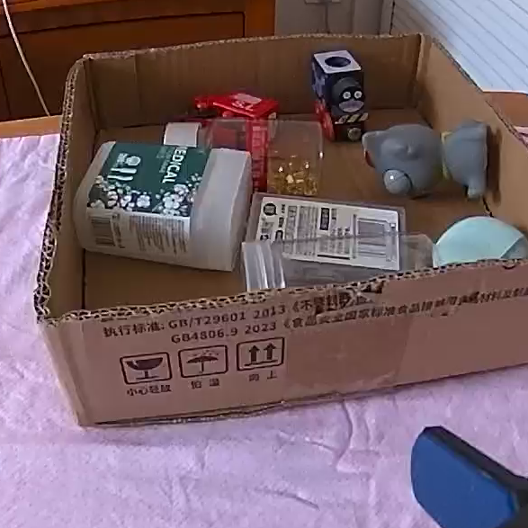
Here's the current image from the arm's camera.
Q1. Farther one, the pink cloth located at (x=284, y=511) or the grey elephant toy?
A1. the grey elephant toy

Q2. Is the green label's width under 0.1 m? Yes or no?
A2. yes

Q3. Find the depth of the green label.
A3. 0.338 m

